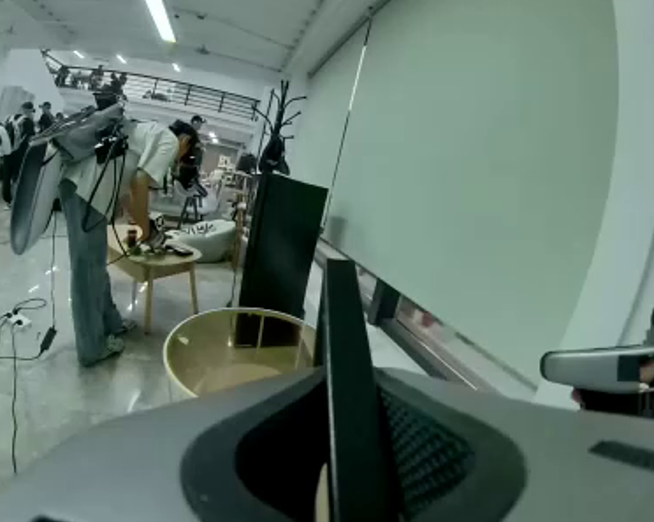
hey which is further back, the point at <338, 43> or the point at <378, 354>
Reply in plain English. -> My answer is the point at <338, 43>.
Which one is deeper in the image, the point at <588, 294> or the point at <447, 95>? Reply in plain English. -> The point at <447, 95>, by depth.
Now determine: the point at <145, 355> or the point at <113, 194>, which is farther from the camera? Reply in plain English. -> It's the point at <145, 355>.
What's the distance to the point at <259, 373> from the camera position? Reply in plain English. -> Roughly 114.3 cm from the viewpoint.
